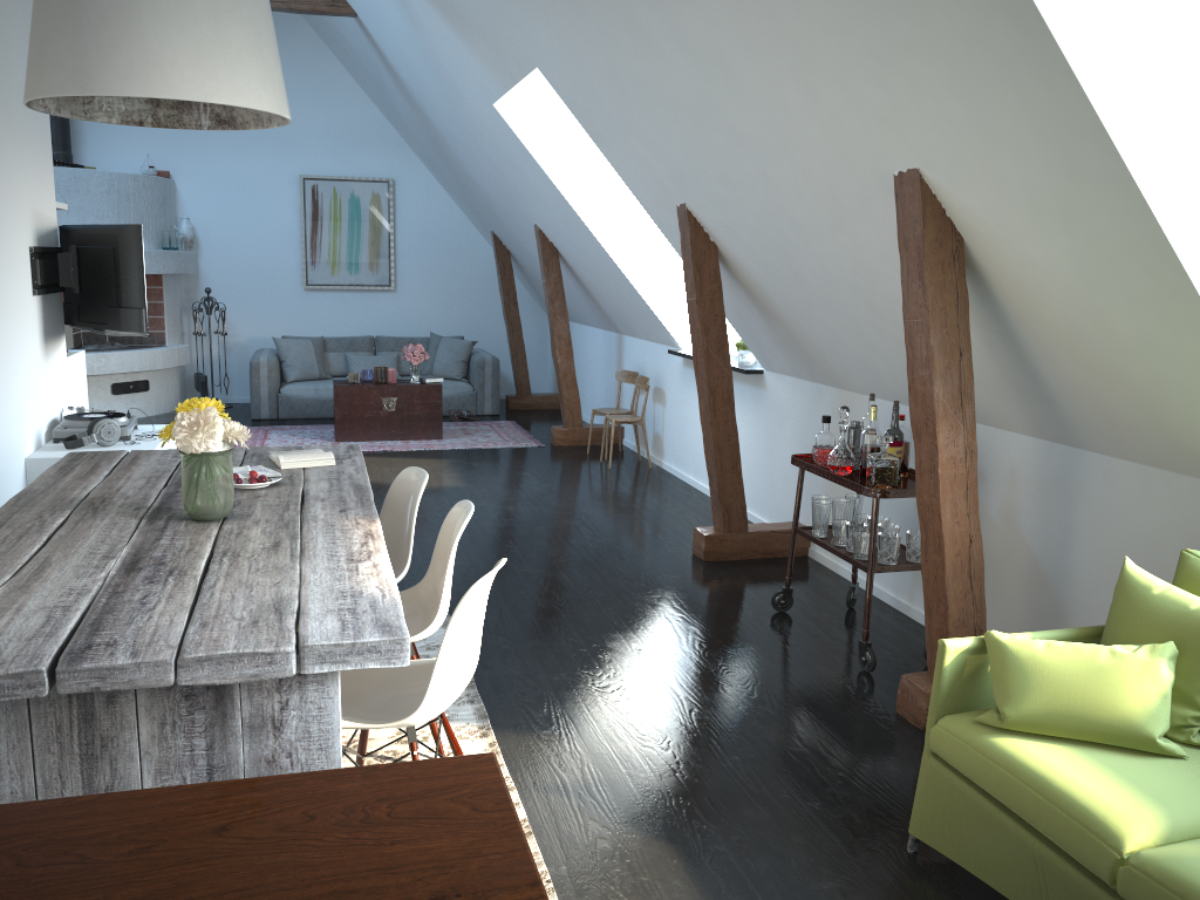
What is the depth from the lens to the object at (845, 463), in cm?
447.5
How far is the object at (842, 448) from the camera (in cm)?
431.5
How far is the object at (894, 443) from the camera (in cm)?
421.3
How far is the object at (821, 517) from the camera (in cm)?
454.4
